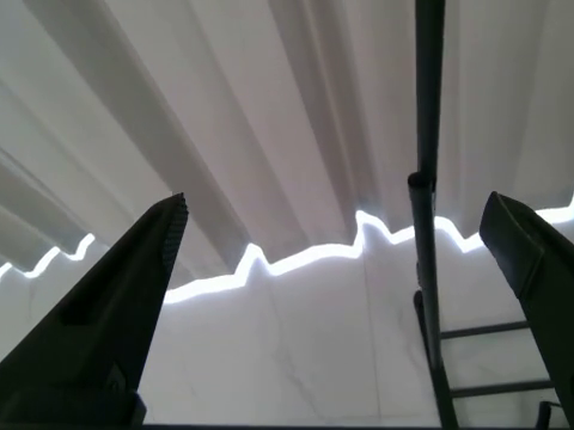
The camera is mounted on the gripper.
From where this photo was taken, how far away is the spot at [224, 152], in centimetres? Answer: 91.9cm.
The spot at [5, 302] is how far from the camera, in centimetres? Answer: 146.4cm.
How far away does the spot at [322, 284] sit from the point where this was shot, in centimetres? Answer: 114.5cm.
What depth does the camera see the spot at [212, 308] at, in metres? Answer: 1.208m.
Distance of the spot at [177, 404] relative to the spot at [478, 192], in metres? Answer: 1.005m.
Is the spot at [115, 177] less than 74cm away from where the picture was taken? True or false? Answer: False.
